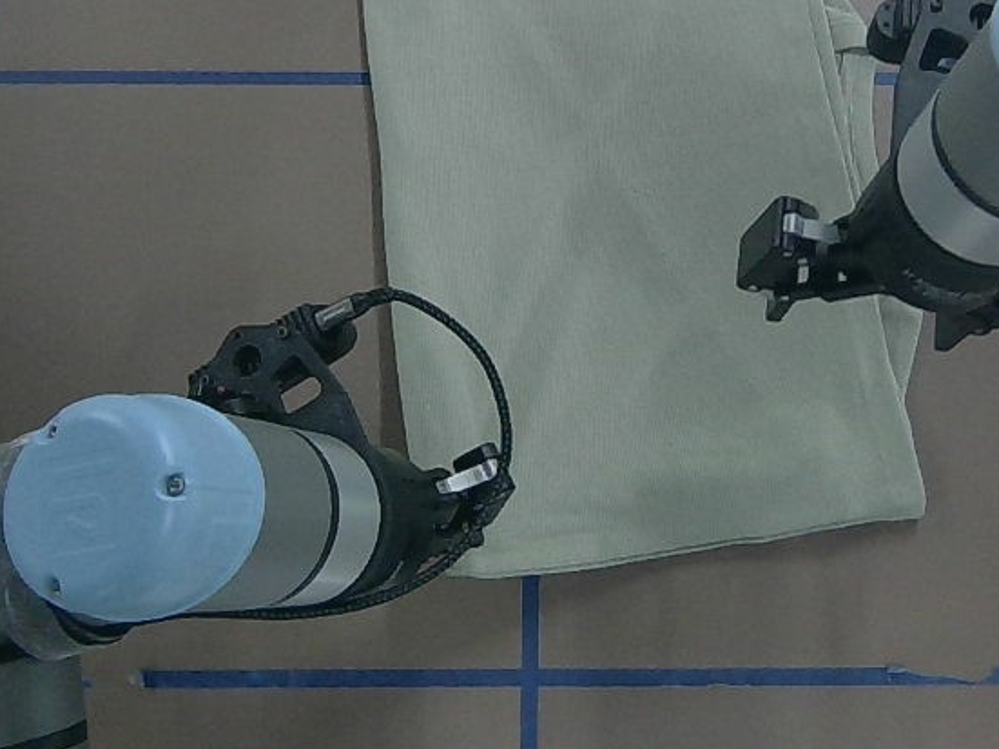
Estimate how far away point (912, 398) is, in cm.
82.0
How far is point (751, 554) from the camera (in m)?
0.79
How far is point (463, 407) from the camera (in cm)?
77.1
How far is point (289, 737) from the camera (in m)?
0.74
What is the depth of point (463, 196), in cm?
85.1
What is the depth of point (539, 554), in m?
0.74
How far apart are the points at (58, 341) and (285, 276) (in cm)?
15.0
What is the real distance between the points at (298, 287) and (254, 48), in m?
0.18
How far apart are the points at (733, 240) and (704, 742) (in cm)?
31.5
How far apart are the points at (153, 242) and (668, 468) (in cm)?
37.6
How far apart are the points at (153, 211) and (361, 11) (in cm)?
20.2
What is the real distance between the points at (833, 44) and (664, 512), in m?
0.35
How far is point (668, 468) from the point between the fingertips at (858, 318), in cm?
17.1
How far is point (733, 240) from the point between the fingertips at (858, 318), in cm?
18.1
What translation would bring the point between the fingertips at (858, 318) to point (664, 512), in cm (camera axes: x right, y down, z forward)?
-9.7, 12.6, 9.9
